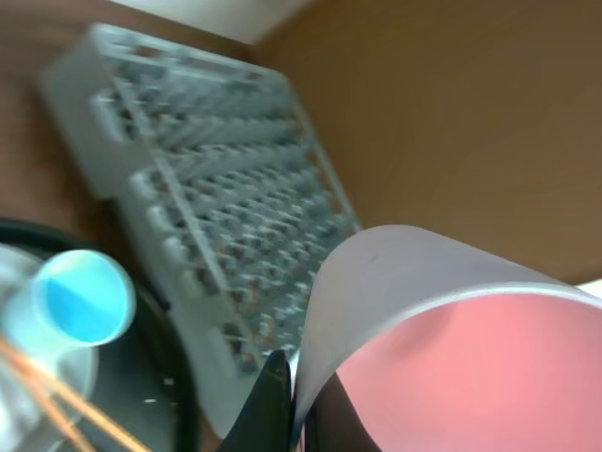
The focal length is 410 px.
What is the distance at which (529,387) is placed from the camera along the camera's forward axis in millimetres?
107

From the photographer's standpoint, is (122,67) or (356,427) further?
(122,67)

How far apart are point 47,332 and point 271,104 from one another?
650mm

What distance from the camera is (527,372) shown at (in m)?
0.107

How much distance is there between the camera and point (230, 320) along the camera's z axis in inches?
17.46

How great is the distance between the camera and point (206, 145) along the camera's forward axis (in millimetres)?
652

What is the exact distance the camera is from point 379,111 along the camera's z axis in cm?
87.5

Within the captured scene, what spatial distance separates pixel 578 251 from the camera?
2.438ft

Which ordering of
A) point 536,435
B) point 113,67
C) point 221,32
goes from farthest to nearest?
1. point 221,32
2. point 113,67
3. point 536,435

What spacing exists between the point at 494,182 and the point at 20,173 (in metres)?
0.769

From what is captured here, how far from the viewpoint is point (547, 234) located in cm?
76.4

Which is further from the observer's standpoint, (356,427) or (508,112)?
(508,112)

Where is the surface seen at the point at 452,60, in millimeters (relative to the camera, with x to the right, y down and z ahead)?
(298, -325, 799)

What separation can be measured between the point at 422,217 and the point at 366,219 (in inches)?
4.76

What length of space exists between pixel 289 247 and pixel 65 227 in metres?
0.389

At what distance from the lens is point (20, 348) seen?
321 mm

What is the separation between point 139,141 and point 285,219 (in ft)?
1.215

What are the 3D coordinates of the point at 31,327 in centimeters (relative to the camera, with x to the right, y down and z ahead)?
(-20.0, 7.5, 30.1)

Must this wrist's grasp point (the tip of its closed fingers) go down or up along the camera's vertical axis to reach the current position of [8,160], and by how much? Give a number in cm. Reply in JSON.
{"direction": "up", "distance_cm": 10.0}

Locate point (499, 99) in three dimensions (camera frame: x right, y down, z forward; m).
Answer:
(0.380, -0.241, 0.773)

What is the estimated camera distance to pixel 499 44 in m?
0.760

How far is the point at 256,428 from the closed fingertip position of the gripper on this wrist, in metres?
0.036

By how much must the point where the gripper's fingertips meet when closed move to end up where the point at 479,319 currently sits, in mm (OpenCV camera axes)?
(53, -7, 23)

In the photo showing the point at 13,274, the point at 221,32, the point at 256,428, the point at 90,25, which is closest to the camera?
the point at 256,428

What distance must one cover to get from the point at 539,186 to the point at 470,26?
1.089 feet

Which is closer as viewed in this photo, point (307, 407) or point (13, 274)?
point (307, 407)

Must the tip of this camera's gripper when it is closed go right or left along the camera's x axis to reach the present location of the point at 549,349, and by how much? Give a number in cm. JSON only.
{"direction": "right", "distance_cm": 6.3}
